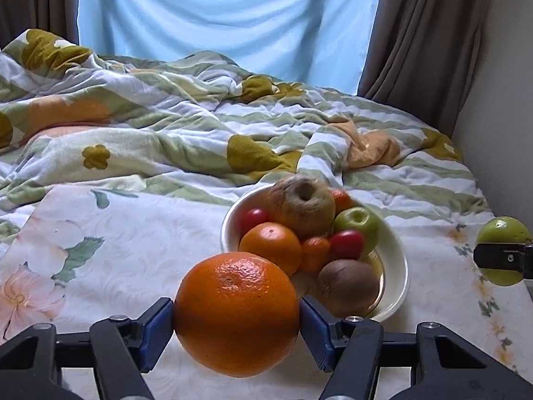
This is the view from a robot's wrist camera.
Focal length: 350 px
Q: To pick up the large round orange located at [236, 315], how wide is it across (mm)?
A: Roughly 51 mm.
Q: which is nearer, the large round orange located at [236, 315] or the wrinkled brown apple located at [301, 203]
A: The large round orange.
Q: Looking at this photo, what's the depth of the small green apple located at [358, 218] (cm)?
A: Roughly 35 cm.
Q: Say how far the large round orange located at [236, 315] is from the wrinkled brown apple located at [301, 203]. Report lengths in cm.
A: Roughly 23 cm.
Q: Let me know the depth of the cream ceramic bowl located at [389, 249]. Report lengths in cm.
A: Roughly 36 cm.
